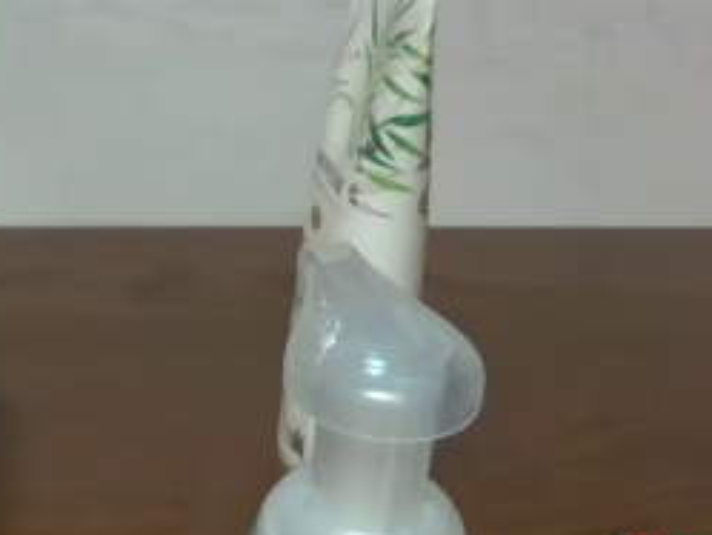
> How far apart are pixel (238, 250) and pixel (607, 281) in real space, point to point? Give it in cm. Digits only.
22.3
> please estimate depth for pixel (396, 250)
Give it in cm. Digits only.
29.3
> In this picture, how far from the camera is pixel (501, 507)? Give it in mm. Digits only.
389
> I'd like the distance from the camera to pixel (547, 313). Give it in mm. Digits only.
551
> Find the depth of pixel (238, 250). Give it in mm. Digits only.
590
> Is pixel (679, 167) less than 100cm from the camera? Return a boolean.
True
